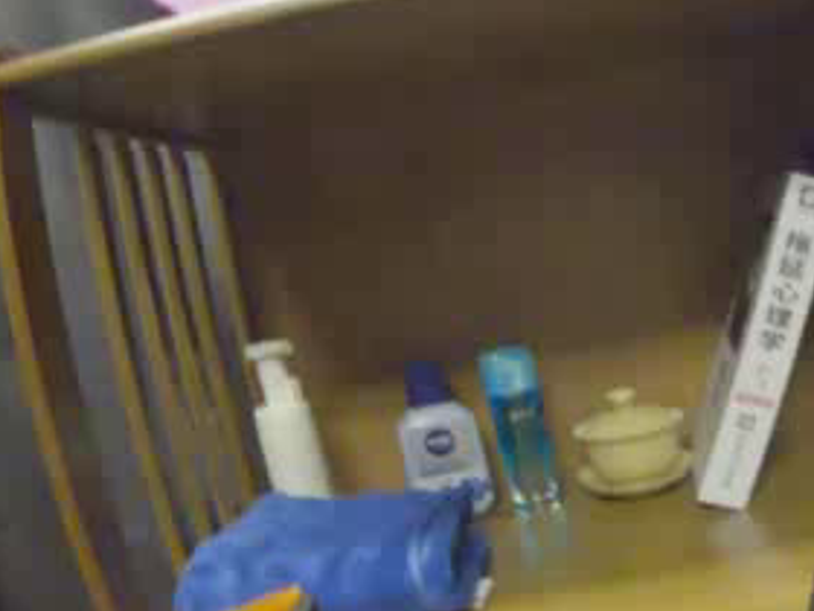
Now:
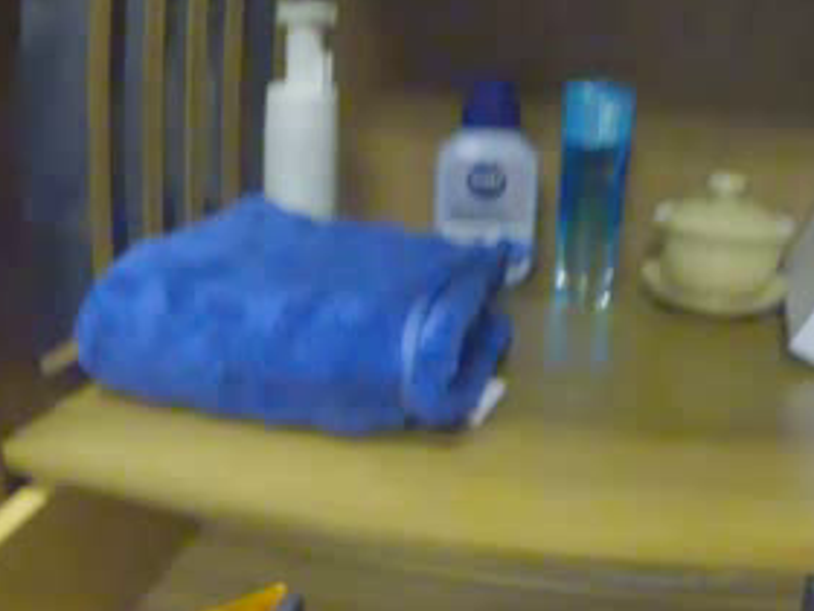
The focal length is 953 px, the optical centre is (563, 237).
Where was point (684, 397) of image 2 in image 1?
[633, 552]
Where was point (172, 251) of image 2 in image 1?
[227, 542]
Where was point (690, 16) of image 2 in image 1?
[556, 268]
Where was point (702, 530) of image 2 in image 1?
out of view
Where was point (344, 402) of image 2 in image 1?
out of view
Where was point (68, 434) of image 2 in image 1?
out of view
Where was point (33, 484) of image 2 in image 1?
out of view
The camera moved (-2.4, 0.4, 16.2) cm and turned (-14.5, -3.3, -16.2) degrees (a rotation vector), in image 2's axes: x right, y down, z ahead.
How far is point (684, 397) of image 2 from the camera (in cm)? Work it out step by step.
In image 1: (633, 552)
Lens distortion: too large to triangulate
Depth ≈ 42.6 cm
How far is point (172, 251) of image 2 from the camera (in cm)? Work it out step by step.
In image 1: (227, 542)
Lens distortion: too large to triangulate
Depth ≈ 39.3 cm
